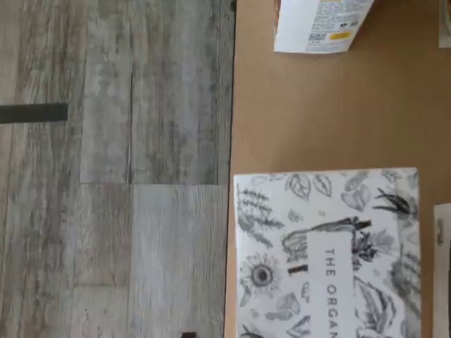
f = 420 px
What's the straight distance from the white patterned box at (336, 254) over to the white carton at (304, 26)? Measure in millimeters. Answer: 196
